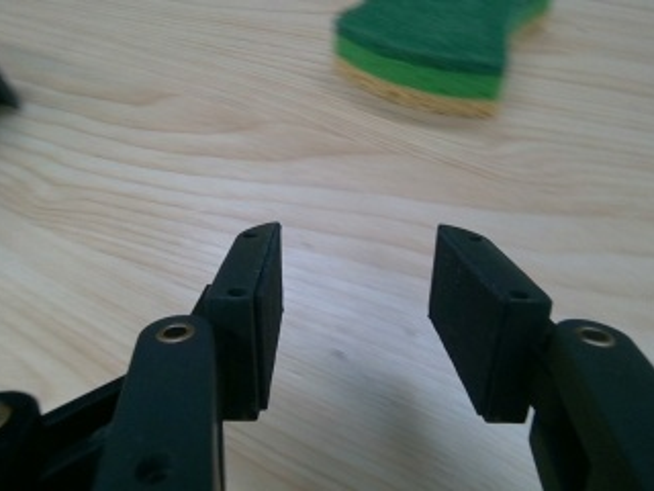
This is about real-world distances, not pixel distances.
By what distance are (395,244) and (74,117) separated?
157 millimetres

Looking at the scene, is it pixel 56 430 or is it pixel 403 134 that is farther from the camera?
pixel 403 134

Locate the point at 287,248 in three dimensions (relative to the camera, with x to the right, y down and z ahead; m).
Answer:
(-0.014, 0.001, 0.156)

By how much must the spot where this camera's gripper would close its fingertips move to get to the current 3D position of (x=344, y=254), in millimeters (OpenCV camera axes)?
(-2, -3, 41)

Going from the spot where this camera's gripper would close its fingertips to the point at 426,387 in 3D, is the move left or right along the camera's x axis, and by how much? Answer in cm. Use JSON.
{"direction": "right", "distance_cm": 2.1}

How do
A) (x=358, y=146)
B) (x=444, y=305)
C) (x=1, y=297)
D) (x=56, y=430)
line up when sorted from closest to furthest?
1. (x=56, y=430)
2. (x=444, y=305)
3. (x=1, y=297)
4. (x=358, y=146)

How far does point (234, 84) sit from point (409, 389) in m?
0.16

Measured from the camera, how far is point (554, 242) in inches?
6.05

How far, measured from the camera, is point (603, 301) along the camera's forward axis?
0.14 metres

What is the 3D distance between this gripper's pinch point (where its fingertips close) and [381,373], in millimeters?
37

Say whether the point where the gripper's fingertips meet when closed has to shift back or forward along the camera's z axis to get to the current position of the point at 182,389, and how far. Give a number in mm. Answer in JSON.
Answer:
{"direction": "back", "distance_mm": 55}

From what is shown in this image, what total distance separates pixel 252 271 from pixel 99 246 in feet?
0.34

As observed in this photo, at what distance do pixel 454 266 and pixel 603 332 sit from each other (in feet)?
0.10

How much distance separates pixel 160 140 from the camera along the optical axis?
18.9 centimetres

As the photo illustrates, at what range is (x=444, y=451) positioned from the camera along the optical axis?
4.67 inches

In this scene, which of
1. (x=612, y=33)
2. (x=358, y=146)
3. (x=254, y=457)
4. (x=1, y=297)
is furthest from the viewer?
(x=612, y=33)

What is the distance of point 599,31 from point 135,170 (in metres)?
0.23

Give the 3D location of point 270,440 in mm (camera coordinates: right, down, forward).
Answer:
(-15, 54, 122)

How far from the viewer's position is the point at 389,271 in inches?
5.90

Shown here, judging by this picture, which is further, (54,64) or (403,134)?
(54,64)

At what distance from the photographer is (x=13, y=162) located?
18.5cm

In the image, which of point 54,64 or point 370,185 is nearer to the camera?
point 370,185

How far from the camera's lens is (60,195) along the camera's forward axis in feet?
0.57

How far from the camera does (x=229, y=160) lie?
7.12 inches

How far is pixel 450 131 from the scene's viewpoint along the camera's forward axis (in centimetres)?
18.6

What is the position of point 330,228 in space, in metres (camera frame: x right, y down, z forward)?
(0.001, -0.006, 0.160)

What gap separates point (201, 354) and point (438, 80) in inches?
6.07
